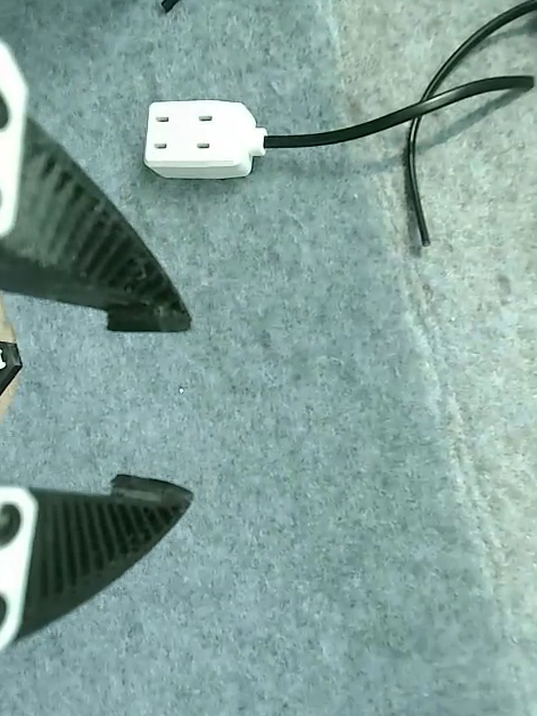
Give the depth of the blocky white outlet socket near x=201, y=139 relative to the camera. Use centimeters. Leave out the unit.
23.5
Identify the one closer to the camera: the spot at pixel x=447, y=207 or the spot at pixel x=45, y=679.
spot at pixel x=447, y=207
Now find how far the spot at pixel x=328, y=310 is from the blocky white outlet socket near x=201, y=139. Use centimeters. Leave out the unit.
9.6
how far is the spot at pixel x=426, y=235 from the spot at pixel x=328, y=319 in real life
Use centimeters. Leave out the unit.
5.6
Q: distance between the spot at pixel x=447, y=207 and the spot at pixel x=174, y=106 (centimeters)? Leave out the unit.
13.2
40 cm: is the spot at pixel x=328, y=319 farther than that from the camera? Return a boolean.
False
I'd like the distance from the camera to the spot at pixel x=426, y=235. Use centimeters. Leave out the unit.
22.8
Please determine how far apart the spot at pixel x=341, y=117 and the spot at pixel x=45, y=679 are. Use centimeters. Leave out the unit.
32.9
